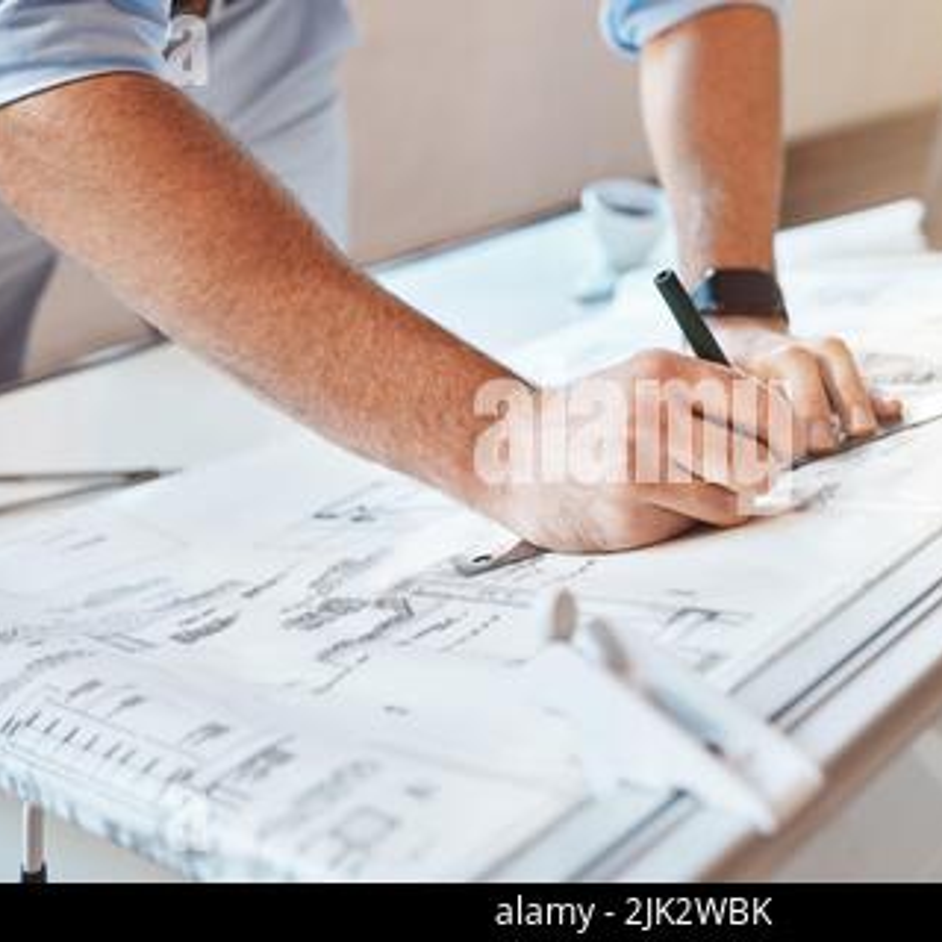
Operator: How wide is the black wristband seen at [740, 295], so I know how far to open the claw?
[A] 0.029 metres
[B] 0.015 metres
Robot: [A] 0.029 metres
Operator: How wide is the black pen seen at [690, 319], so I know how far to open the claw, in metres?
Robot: 0.011 metres
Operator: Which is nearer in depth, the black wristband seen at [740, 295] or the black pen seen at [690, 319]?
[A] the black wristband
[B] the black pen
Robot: [B] the black pen
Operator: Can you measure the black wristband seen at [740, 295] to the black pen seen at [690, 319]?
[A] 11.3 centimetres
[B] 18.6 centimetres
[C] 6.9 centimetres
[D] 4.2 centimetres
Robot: [B] 18.6 centimetres
